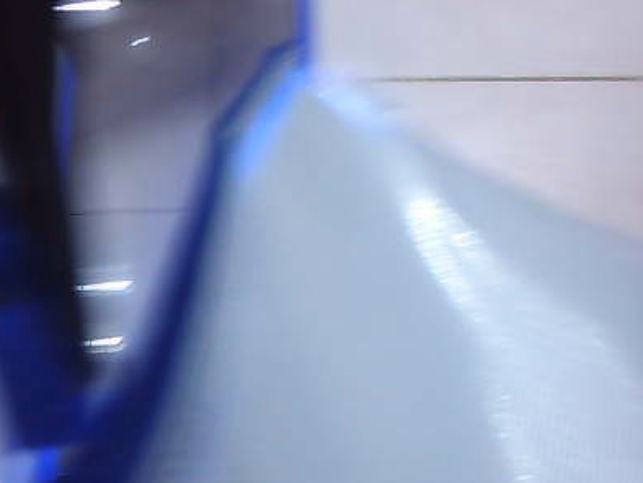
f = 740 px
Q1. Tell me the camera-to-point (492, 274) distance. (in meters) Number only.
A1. 0.369

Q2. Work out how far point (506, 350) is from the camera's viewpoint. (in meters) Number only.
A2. 0.346

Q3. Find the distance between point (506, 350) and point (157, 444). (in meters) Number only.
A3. 0.164

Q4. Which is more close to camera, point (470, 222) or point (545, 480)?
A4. point (545, 480)

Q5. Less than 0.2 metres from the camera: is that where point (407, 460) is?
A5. No.

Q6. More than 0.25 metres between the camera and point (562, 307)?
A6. Yes.

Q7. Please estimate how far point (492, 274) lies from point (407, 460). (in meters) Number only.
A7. 0.105

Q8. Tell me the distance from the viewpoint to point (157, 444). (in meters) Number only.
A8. 0.314

